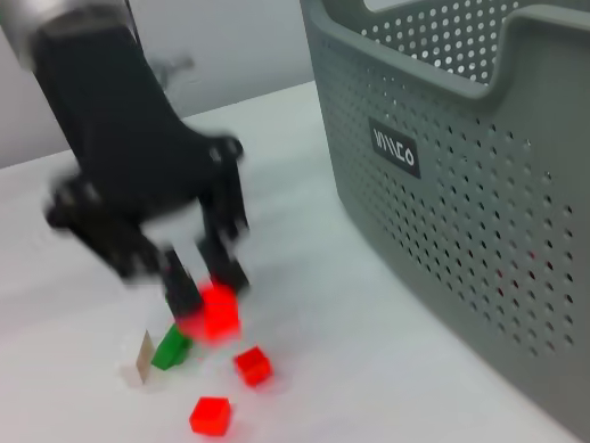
If the image were rotated by two quarter turns, would the green block at pixel (172, 351) sit on the right or left? right
Is it true that the small white block at pixel (137, 351) is anywhere but the right half of the image? yes
Sweeping your eyes across from the left edge, would the small white block at pixel (137, 351) be seen before or after the midpoint? before
